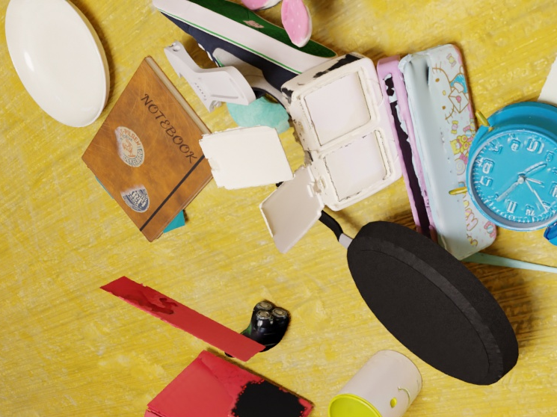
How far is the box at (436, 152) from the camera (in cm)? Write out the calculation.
Edges: (416, 52), (465, 258)
True size ≈ 21.4 cm
Apparent size = √((465 - 416)² + (258 - 52)²) = 212 px
Focal length ≈ 690 px
Distance from the camera = focal length × true size / apparent size = 690 × 21.4 / 212 = 69.7 cm
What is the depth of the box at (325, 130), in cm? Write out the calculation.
Edges: (213, 176), (376, 70)
True size ≈ 19.2 cm
Apparent size = √((376 - 213)² + (176 - 70)²) = 194 px
Distance from the camera = focal length × true size / apparent size = 690 × 19.2 / 194 = 68.3 cm
